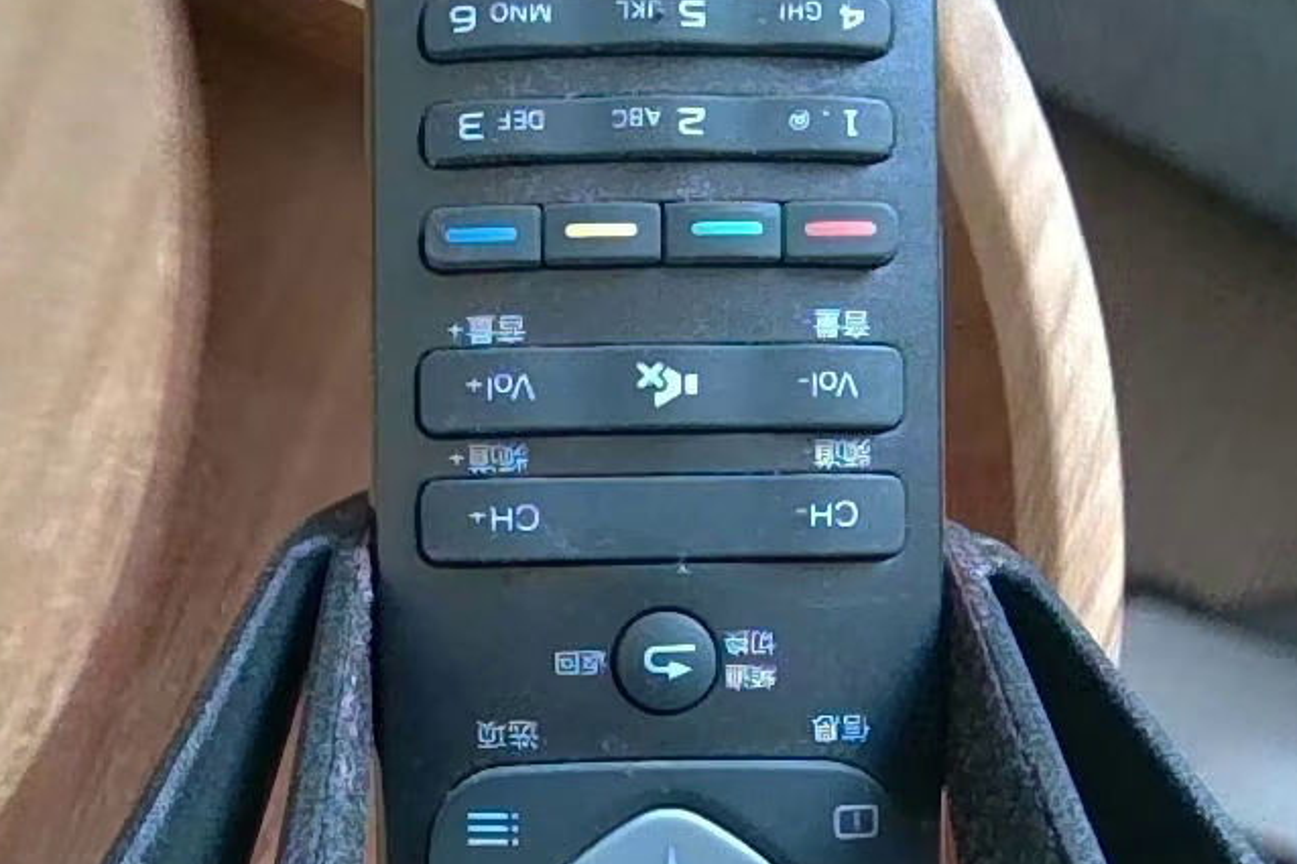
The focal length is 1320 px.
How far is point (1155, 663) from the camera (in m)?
0.55
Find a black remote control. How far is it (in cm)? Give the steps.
Pixel: (659, 299)
Opposite edges: (379, 576), (942, 571)
Apparent size = sqrt((942 - 379)**2 + (576 - 571)**2) = 563 px
Real size ~ 4.7 cm
Depth = focal length * real size / apparent size = 1320 * 4.7 / 563 = 11.0 cm
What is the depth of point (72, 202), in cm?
25.2
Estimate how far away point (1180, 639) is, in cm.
54.6
